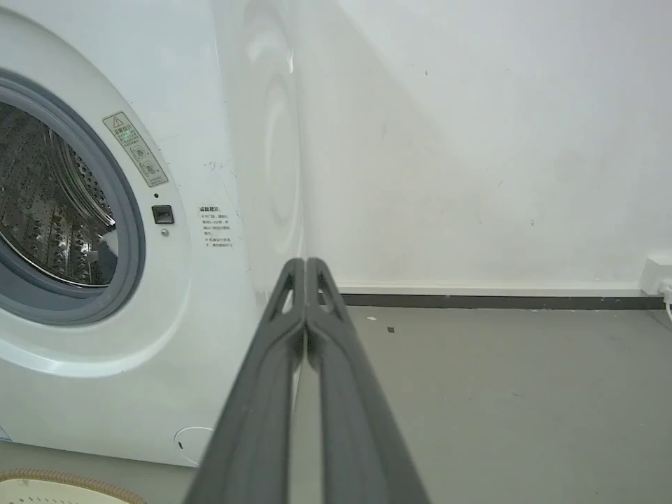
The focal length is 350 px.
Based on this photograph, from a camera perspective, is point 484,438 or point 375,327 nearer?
point 484,438

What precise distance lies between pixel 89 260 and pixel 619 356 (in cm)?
118.4

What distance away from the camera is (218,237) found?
1.190 ft

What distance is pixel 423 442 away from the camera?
0.652 m

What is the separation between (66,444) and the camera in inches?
22.54

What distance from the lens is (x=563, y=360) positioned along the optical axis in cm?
83.0

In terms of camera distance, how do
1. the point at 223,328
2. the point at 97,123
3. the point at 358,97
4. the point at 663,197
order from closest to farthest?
the point at 97,123 < the point at 223,328 < the point at 358,97 < the point at 663,197

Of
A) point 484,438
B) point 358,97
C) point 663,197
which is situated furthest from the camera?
point 663,197

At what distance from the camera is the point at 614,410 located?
0.712 metres

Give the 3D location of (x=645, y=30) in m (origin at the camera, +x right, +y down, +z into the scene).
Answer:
(0.620, -0.444, 0.713)

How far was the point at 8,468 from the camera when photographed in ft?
1.849

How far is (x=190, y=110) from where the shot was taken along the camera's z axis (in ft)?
1.004

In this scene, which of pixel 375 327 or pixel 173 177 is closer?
pixel 173 177

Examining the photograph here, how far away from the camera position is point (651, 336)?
35.36 inches

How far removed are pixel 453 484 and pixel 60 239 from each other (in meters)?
0.869

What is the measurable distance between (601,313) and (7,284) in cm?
131.5

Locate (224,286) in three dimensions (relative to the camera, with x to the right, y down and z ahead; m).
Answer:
(-0.131, 0.040, 0.390)

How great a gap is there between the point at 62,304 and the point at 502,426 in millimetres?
794

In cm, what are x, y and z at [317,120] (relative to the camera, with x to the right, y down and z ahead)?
(-4.5, -30.8, 80.0)

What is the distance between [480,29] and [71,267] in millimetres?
951

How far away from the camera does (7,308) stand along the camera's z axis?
1.489 feet

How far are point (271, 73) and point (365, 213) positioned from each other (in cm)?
46.5

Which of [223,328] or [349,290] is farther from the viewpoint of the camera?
[349,290]
